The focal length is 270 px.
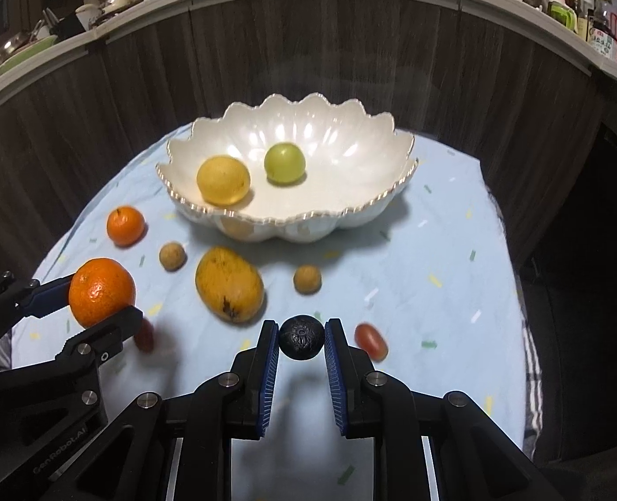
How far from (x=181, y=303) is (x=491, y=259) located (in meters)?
0.297

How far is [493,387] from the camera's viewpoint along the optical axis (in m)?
0.151

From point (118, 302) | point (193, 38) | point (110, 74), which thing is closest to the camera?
point (118, 302)

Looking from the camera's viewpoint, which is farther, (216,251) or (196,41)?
(196,41)

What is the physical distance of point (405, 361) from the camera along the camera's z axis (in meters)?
0.176

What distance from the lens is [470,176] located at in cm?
32.1

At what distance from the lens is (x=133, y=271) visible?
23.5 cm

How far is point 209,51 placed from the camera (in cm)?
49.1

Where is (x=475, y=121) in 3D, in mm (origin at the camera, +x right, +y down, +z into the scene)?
(371, -287, 470)

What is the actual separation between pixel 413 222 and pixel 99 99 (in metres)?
0.933

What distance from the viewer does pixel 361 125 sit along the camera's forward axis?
336 millimetres

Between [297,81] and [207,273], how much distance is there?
0.516 m

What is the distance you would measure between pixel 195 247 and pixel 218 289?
0.091 meters

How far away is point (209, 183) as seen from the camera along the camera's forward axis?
25.4 centimetres

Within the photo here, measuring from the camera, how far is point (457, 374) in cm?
16.4

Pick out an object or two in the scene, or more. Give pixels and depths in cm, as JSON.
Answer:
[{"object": "small black round fruit", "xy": [301, 337], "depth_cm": 11.0}, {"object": "red grape tomato", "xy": [371, 341], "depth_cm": 17.8}]

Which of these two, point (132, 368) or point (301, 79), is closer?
point (132, 368)

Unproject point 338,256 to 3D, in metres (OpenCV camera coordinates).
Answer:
(0.027, 0.006, 0.244)
